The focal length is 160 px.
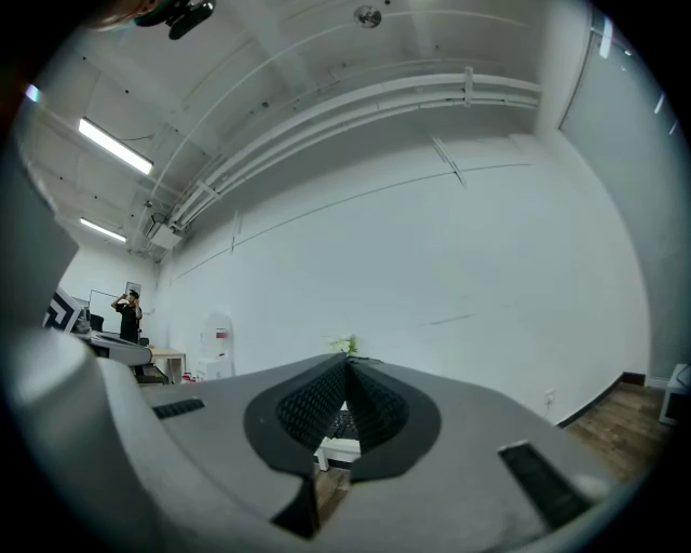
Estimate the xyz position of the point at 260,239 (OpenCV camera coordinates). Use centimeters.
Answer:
(-93.4, -37.2, 165.6)

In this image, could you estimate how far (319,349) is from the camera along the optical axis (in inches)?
43.33

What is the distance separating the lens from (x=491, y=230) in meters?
0.898

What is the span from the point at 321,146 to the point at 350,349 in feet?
7.666

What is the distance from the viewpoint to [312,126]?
46.59 inches

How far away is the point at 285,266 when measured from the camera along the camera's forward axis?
141.6 cm

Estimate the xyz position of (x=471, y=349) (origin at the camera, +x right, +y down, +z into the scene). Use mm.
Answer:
(749, 456, 777)

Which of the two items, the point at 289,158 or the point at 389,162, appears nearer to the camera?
the point at 389,162

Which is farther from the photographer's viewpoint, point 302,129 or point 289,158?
point 289,158

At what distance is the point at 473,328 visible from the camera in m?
0.805

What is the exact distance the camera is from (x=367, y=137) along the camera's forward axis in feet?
5.188

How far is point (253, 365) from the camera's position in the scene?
1.262 metres

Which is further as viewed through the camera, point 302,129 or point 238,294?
point 238,294

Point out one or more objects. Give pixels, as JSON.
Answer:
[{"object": "keyboard", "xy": [344, 421]}]

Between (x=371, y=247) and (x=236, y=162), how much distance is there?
1.721 meters

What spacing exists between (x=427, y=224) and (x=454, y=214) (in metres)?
0.224

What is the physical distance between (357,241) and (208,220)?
301.1 cm

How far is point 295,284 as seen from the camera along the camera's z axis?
4.338ft
